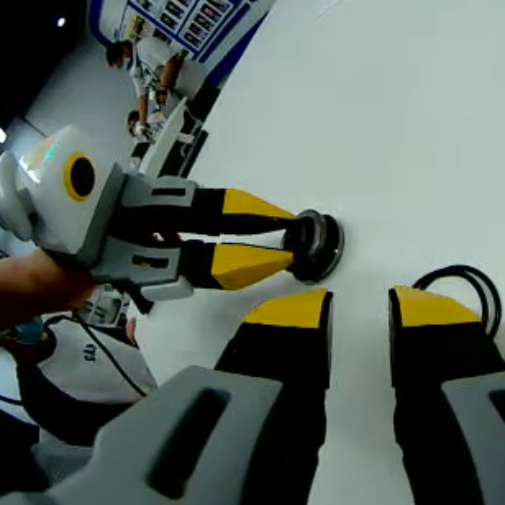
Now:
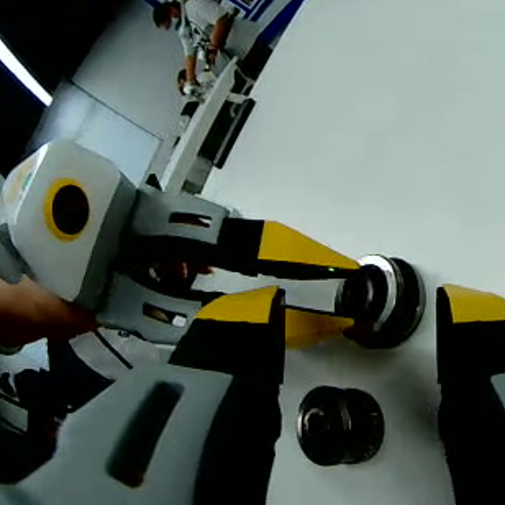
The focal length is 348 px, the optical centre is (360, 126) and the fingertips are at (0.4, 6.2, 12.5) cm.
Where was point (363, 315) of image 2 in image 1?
[297, 256]
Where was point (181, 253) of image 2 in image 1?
[160, 221]
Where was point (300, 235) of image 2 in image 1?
[256, 198]
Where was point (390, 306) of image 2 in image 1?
[315, 244]
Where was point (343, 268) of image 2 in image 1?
[284, 218]
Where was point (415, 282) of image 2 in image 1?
[337, 231]
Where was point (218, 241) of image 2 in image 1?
[192, 205]
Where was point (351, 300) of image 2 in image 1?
[291, 243]
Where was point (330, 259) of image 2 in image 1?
[276, 214]
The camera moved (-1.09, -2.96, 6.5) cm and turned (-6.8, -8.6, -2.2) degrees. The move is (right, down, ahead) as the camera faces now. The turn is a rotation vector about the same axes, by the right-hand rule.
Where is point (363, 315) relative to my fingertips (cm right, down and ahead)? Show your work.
Same point in image 1: (297, 256)
Lens distortion: too large to triangulate
Estimated depth: about 13.1 cm
Right of the camera: about 0.1 cm
Down from the camera: about 7.9 cm
From the fingertips = (right, down, depth) - fingertips = (0.1, 7.9, 13.1) - (0.4, 6.2, 12.5) = (-0.3, 1.7, 0.6) cm
Between the fingers? maybe
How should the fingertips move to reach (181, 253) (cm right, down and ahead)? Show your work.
Same point in image 1: (160, 221)
Lens distortion: large, but it has little effect on this depth
With the camera's turn undone = (160, 221) rotated by (6.8, 8.6, 2.2) degrees = (226, 167)
Disparity in y = 167 - 253 = -86 px
Pixels from centre = 167 - 126 = 41 px
Depth = (focal length * move down - pixels from centre * move ahead) / disparity = (348 * (-2.96) - 41 * 6.5) / (-86) = (-1030.08 - 266.5) / (-86) = -1296.58 / (-86) = 15.1 cm
Right of the camera: about -9.1 cm
Down from the camera: about 6.4 cm
From the fingertips = (right, down, depth) - fingertips = (-9.1, 6.4, 15.1) - (0.4, 6.2, 12.5) = (-9.5, 0.2, 2.6) cm
Between the fingers? no
